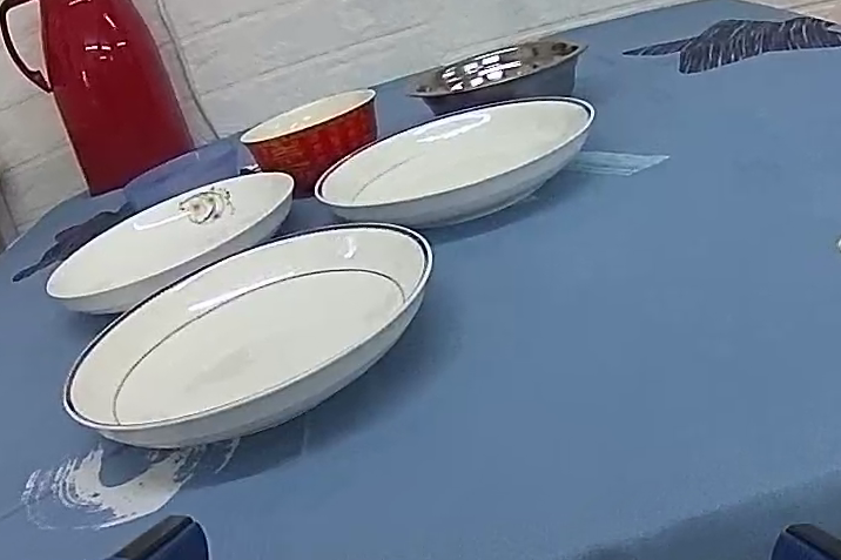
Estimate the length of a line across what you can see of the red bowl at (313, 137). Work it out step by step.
Actual size: about 9.3 cm
Edge pixels: (263, 169), (375, 110)
Size in pixels = sqrt((375 - 263)^2 + (169 - 110)^2) = 127 px
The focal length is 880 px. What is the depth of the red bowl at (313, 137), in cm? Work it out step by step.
Depth = focal length * actual size / size in pixels = 880 * 9.3 / 127 = 64.4 cm
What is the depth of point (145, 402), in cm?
37.7
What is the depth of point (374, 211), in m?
0.47
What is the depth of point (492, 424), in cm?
30.5
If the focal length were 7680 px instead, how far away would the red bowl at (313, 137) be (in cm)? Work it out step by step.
Depth = focal length * actual size / size in pixels = 7680 * 9.3 / 127 = 562.4 cm
